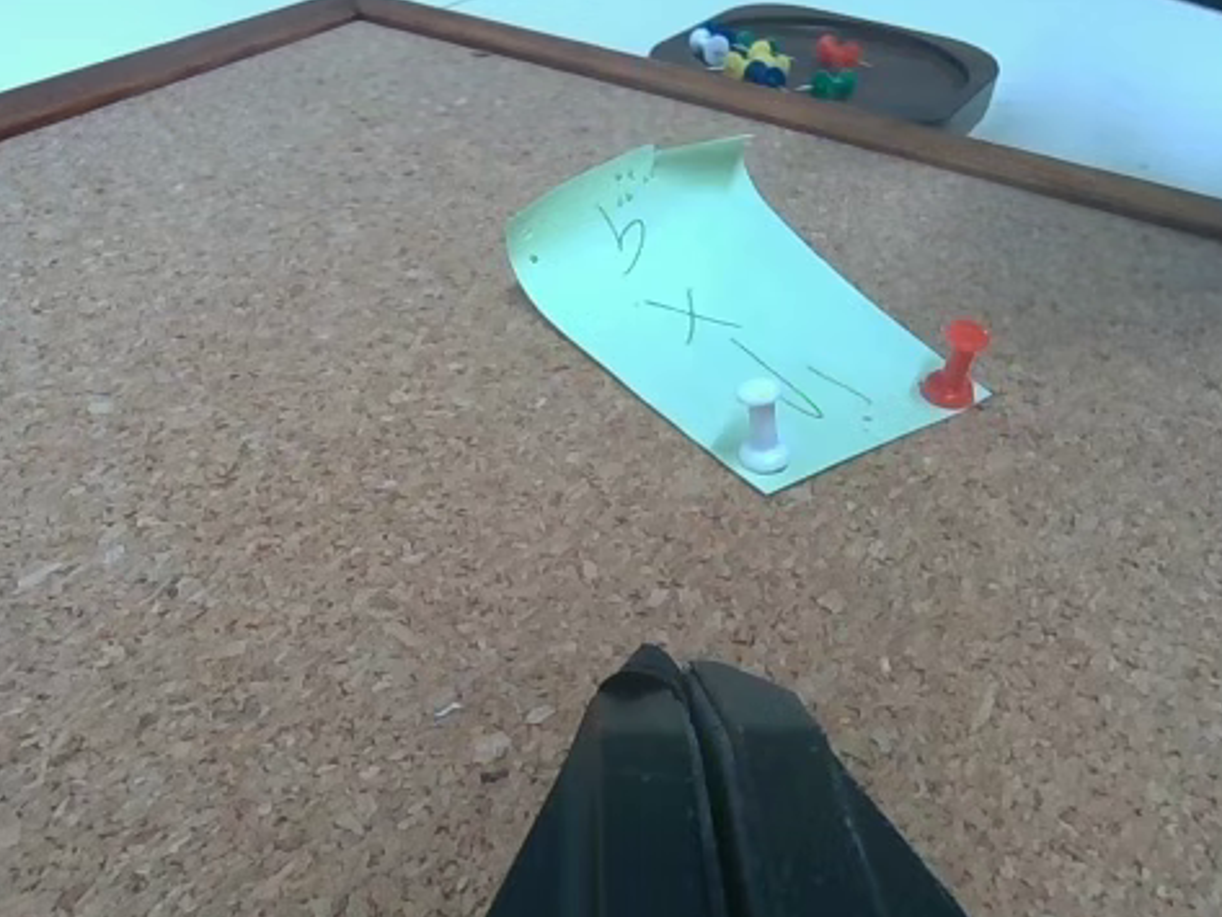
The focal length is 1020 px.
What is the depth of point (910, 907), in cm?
6.7
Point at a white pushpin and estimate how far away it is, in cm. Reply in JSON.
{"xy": [763, 427], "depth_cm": 15.0}
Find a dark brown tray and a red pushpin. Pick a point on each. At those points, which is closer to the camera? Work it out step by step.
Dark brown tray: at (933, 96), depth ≈ 28.2 cm
Red pushpin: at (962, 360), depth ≈ 15.9 cm
Depths: 15.9 < 28.2
Closer: red pushpin
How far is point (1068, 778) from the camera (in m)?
0.110
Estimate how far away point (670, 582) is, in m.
0.129
